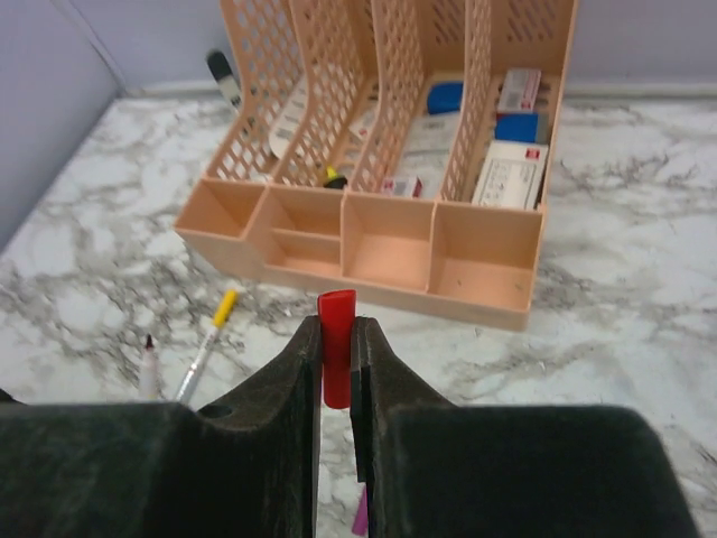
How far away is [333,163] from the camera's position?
0.52m

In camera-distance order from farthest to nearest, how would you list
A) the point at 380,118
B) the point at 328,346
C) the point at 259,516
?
the point at 380,118 → the point at 328,346 → the point at 259,516

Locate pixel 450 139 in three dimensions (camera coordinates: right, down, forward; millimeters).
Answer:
(97, -142, 475)

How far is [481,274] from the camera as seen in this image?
0.41m

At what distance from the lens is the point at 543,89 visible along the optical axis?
0.48m

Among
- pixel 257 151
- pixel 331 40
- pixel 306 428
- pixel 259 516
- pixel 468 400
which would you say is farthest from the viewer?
pixel 257 151

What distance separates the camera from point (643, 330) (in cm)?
35.2

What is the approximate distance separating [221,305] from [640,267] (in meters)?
0.40

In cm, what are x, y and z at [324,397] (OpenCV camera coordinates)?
(-1.2, 4.3, 15.0)

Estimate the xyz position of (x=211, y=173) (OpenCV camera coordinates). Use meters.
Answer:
(-0.151, -0.099, 0.444)

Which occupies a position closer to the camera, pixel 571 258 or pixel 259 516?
pixel 259 516

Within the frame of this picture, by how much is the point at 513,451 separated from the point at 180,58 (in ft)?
2.55

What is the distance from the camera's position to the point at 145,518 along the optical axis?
0.03 m

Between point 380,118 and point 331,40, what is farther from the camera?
point 331,40

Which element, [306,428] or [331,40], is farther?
[331,40]

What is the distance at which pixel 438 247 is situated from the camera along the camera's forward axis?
379 mm

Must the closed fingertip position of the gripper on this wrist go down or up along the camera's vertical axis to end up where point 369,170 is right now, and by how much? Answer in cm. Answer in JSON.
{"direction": "up", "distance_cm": 11.4}

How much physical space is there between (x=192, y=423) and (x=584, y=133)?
1.696ft

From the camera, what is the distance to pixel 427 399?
0.262 ft

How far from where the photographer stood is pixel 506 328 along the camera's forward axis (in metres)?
0.38

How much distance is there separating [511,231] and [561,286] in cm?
7.8

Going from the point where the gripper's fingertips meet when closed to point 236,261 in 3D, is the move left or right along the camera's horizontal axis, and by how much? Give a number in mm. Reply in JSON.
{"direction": "left", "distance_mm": 116}

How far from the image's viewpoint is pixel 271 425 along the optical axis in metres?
0.06

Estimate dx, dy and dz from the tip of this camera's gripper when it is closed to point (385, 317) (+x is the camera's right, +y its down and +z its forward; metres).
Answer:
(0.031, 0.025, 0.265)

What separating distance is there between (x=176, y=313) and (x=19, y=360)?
0.661 ft

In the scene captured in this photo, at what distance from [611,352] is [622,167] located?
194mm

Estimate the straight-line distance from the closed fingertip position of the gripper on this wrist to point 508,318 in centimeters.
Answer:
24.7
